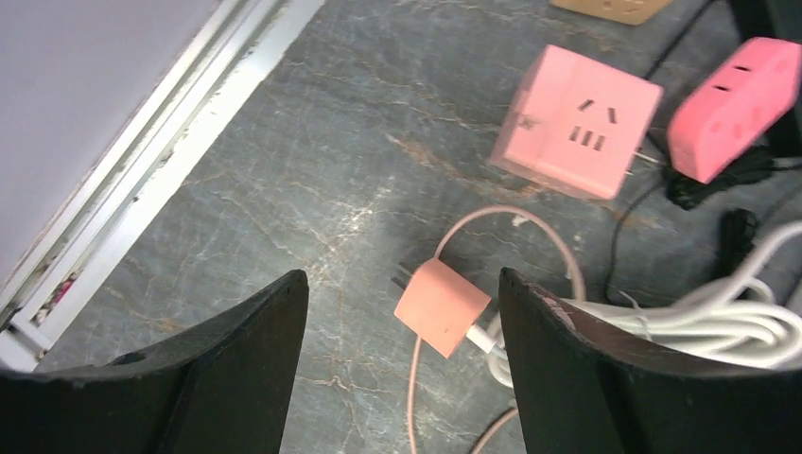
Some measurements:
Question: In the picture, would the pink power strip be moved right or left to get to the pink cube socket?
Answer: left

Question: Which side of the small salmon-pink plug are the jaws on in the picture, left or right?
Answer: left

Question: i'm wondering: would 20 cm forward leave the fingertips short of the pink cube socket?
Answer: Nope

